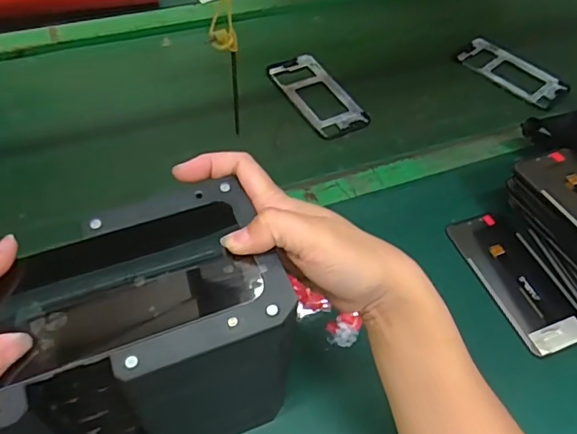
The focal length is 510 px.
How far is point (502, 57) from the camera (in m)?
0.729
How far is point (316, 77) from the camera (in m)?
0.679
